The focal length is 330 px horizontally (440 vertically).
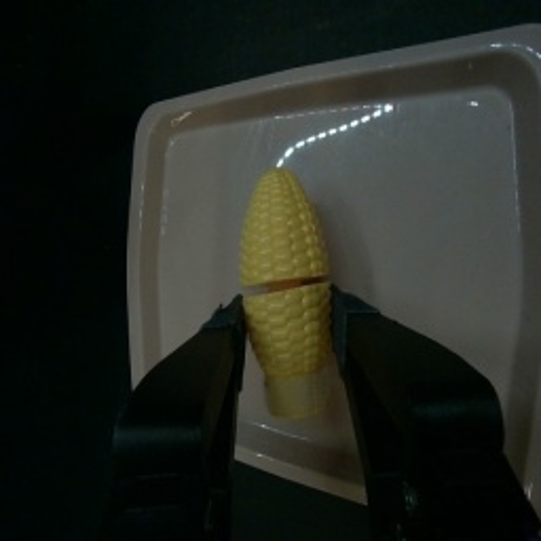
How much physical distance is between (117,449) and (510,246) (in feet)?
0.453

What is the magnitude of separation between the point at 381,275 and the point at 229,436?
0.266 feet

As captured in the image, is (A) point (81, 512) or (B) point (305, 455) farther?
(A) point (81, 512)

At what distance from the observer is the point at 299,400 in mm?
122

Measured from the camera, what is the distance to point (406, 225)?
0.140m

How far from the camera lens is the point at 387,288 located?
5.64 inches

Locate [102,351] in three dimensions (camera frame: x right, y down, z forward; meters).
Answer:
(-0.117, 0.043, 0.228)

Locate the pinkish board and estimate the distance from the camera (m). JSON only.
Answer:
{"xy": [182, 161], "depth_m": 0.195}

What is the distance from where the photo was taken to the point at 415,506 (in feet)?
0.244

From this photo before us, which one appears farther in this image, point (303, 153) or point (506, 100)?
point (303, 153)

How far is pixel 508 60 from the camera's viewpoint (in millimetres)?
119

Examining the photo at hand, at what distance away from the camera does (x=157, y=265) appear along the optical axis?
0.203 m

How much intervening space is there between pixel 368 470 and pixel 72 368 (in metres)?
0.226

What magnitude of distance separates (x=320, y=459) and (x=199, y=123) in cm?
14.6

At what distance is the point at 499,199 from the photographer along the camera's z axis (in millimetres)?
125

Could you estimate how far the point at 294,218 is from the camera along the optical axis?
0.128 meters

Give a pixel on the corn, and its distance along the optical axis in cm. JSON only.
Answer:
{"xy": [286, 265], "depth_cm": 12.3}

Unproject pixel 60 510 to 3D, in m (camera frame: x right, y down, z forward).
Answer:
(-0.162, 0.139, 0.252)

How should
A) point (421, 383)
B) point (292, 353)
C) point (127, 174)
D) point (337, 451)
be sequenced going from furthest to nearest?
1. point (127, 174)
2. point (337, 451)
3. point (292, 353)
4. point (421, 383)
